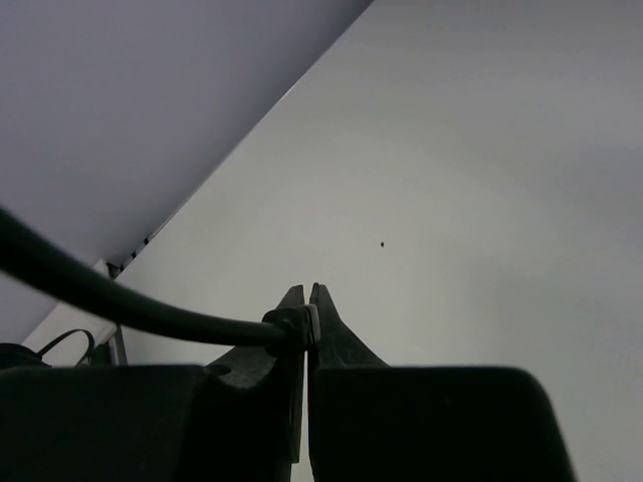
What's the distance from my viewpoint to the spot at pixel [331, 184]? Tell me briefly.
The camera is separated from the spot at pixel [331, 184] by 415 mm.
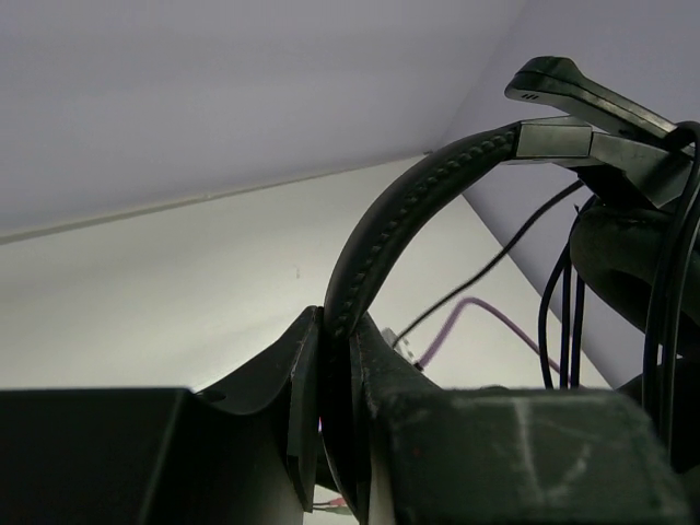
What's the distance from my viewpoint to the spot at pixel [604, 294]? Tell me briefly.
The camera is separated from the spot at pixel [604, 294] by 156 mm.
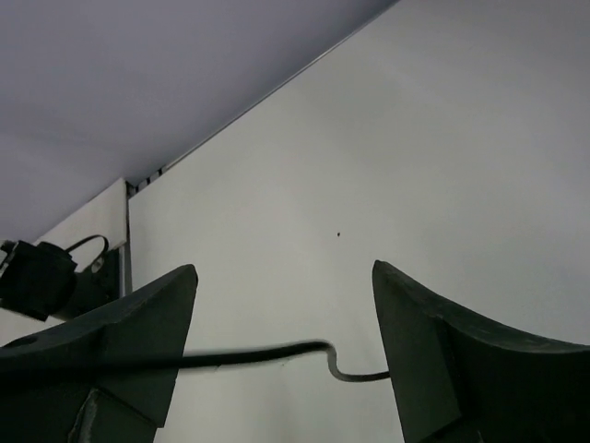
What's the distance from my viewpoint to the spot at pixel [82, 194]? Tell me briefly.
The camera is separated from the spot at pixel [82, 194] by 725 mm.
